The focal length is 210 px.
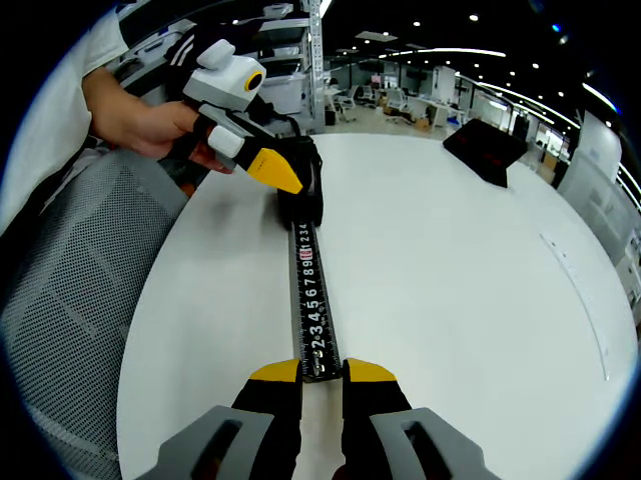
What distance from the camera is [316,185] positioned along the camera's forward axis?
7.89 inches

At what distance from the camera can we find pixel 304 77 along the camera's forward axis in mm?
849

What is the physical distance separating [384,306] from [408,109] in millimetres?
4924

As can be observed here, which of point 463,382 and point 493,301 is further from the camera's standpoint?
point 493,301

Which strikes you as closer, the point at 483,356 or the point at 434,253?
the point at 483,356

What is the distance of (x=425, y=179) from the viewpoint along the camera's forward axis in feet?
0.998

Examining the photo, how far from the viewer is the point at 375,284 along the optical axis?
17.3cm

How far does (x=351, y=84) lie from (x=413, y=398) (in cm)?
593.0

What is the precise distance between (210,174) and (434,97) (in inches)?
226.85

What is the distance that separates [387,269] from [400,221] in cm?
7.5

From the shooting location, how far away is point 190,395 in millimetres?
106

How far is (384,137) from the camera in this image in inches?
18.45

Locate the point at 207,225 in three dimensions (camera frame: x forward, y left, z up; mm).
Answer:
(239, 146, 36)

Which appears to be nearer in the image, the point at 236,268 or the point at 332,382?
the point at 332,382

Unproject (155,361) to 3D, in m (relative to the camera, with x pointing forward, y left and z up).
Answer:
(0.119, 0.140, -0.090)

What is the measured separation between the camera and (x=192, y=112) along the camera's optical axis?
0.140 metres

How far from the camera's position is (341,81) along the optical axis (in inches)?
157.23
